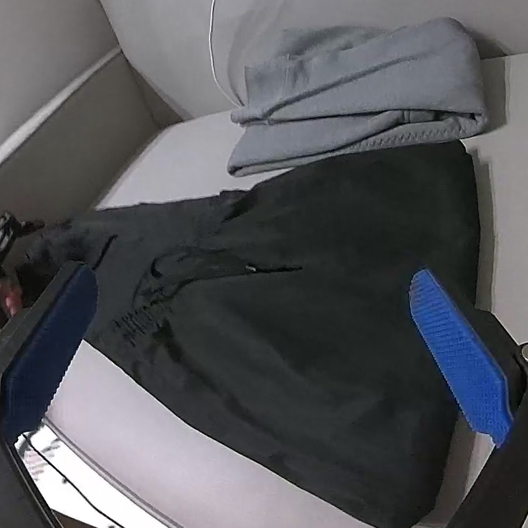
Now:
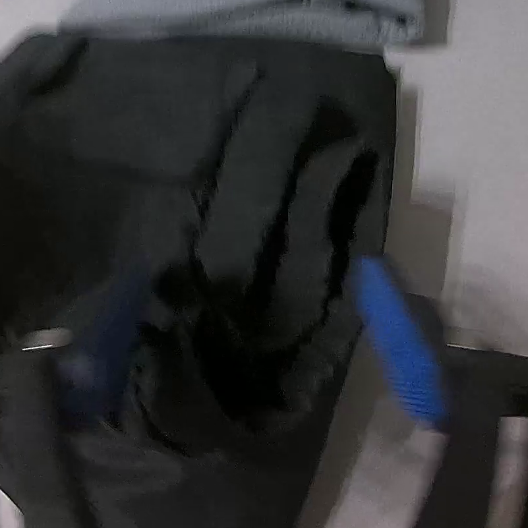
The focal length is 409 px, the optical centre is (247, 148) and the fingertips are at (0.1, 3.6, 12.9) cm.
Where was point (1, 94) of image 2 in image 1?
[196, 226]
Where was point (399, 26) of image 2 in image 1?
[471, 119]
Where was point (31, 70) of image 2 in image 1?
[221, 205]
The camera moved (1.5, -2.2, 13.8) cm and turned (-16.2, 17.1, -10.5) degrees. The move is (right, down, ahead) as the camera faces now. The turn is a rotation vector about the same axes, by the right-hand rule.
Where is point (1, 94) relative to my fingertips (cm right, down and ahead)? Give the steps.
In image 1: (196, 226)
Lens distortion: too large to triangulate
Depth by eye ~ 23.2 cm
Right of the camera ~ -16.2 cm
Down from the camera ~ -3.5 cm
Offset = (right, down, depth) - fingertips = (-16.2, -3.5, 23.2) - (0.1, 3.6, 12.9) = (-16.3, -7.1, 10.3) cm
Between the fingers? no
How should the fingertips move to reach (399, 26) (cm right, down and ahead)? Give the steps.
In image 1: (471, 119)
Lens distortion: too large to triangulate
Depth by eye ~ 26.8 cm
Right of the camera ~ 10.8 cm
Down from the camera ~ -8.7 cm
Offset = (right, down, depth) - fingertips = (10.8, -8.7, 26.8) - (0.1, 3.6, 12.9) = (10.7, -12.3, 13.9) cm
Between the fingers? no
